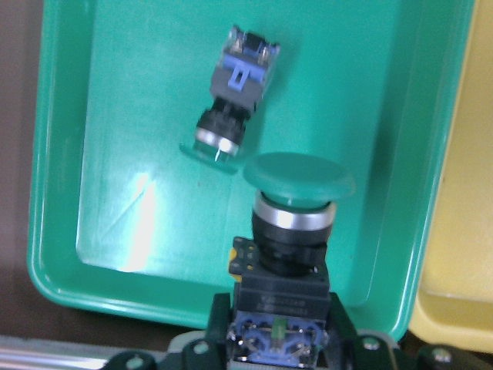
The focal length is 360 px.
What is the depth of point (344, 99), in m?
0.236
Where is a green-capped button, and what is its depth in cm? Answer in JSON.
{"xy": [296, 180], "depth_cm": 13.3}
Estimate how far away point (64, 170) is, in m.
0.236
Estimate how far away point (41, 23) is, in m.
0.233
